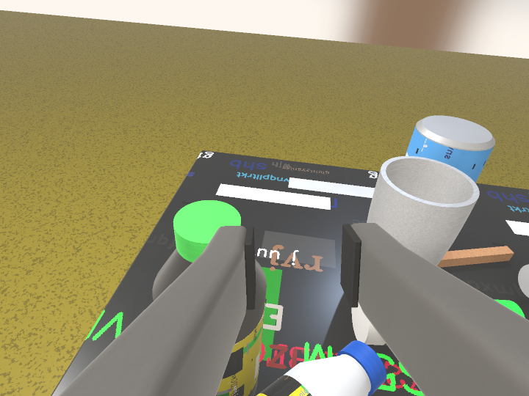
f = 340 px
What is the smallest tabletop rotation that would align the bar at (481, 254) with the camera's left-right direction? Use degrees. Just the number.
10
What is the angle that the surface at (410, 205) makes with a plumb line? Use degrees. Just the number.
0
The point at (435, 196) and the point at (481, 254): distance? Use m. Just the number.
0.10
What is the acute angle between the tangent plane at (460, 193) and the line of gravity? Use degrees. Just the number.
0
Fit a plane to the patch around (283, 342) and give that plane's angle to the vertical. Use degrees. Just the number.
90
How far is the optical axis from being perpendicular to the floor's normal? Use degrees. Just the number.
36
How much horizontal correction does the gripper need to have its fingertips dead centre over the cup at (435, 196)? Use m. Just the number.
0.18
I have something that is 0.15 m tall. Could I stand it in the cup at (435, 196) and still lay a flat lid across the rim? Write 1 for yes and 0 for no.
0
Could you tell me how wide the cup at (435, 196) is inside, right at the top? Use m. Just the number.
0.06
